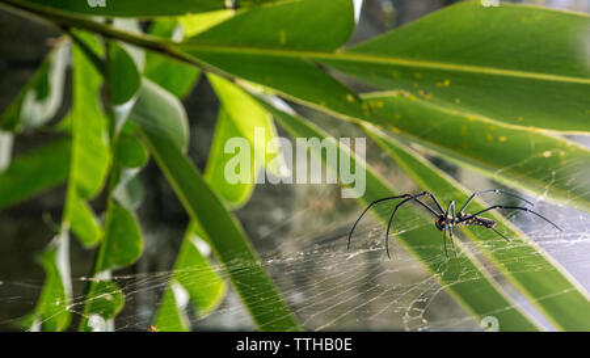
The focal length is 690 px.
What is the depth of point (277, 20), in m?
0.56
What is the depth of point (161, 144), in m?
0.68
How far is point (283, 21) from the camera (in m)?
0.56
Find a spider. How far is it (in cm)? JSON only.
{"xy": [449, 215], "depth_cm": 46.7}
